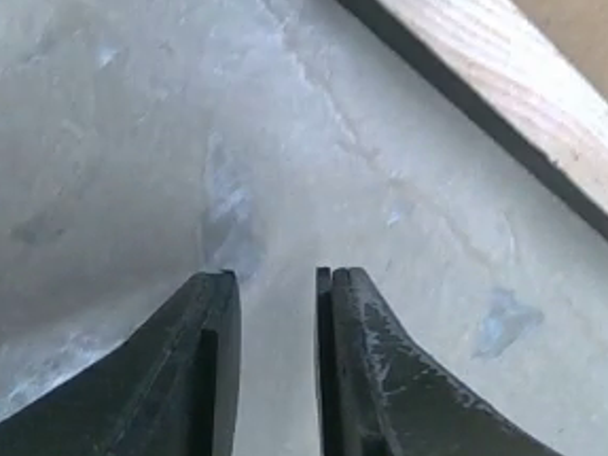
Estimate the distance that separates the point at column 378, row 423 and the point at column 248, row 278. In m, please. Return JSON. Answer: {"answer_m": 0.08}
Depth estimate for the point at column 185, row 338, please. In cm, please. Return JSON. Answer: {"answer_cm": 11}
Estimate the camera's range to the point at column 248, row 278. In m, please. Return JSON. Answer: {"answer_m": 0.16}
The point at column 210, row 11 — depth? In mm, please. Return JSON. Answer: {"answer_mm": 143}
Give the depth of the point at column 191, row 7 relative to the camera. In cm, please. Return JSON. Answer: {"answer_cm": 14}
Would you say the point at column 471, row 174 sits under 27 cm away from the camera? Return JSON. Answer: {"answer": true}
